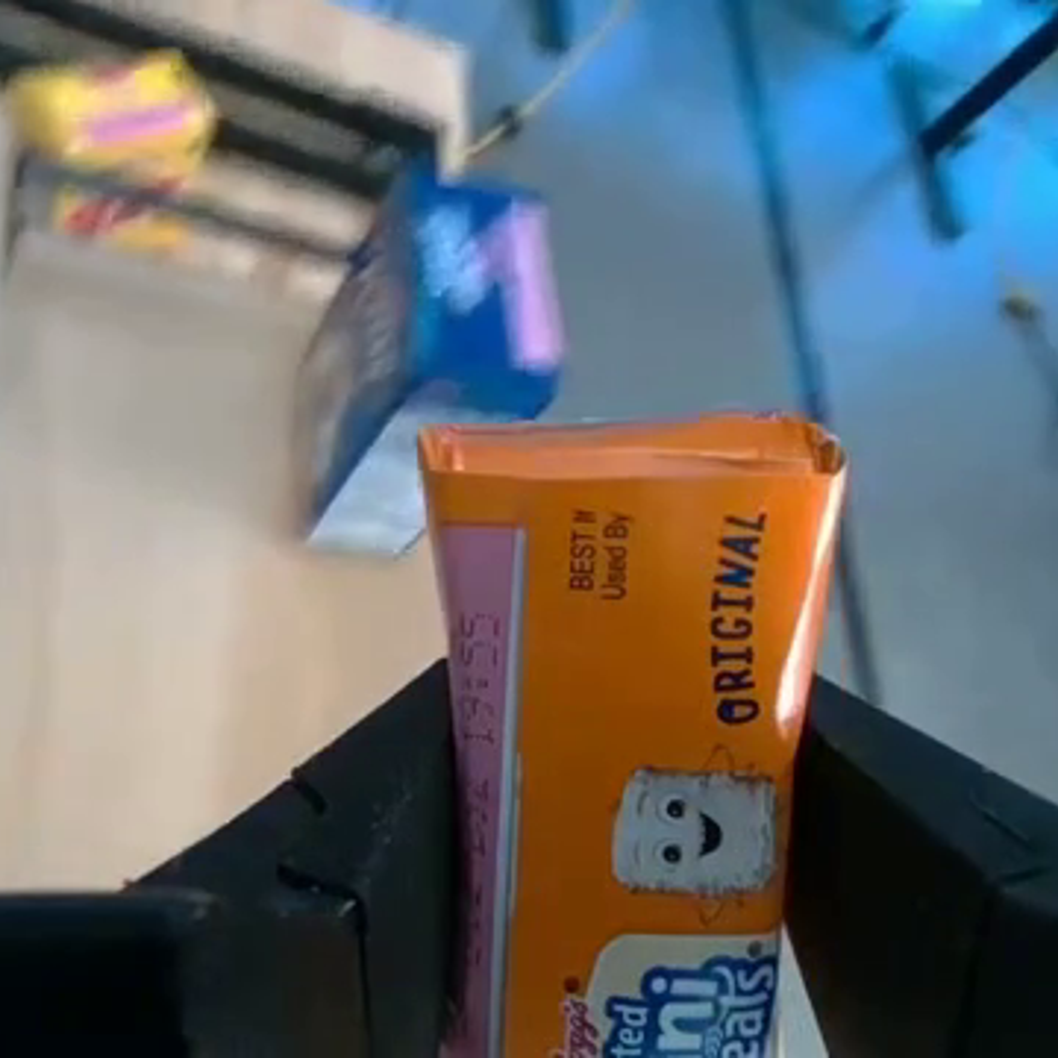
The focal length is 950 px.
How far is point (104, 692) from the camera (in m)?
0.29
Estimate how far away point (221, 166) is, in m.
0.58
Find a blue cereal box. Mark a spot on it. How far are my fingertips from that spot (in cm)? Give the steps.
Where the fingertips would meet: at (622, 695), depth ≈ 10.9 cm
Blue cereal box: at (436, 351), depth ≈ 24.6 cm
Ahead = object depth − fingertip depth = 24.6 − 10.9 = 13.7 cm
Right of the fingertips ≈ -3.5 cm
Down from the fingertips ≈ -6.6 cm
Straight-line distance = √(ahead² + right² + down²) = √(13.7² + (-3.5)² + (-6.6)²) = 15.6 cm
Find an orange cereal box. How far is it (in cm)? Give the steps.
Pixel: (633, 539)
Edges: (456, 736), (797, 736)
Size in the image = 797 − 456 = 341 px
Physical size ≈ 3.0 cm
Distance = focal length × physical size / size in the image = 950 × 3.0 / 341 = 8.4 cm
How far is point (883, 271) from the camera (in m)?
2.58
